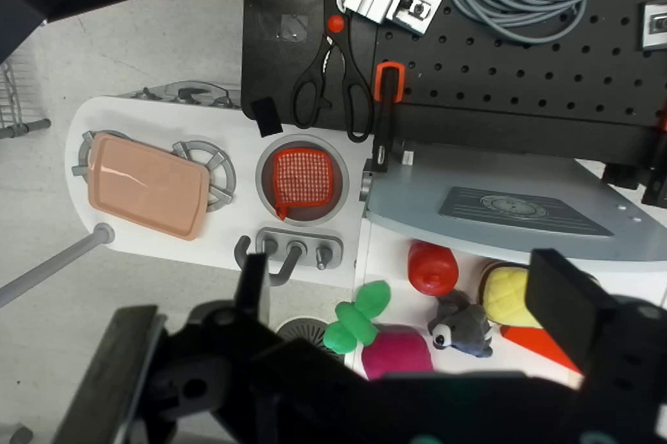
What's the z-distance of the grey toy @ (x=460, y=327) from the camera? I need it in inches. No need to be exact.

Relative to the camera, the grey toy @ (x=460, y=327) sits at a depth of 15 in.

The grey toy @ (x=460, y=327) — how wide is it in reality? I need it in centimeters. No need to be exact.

A gripper closing on the grey toy @ (x=460, y=327) needs an opening of about 5 cm.

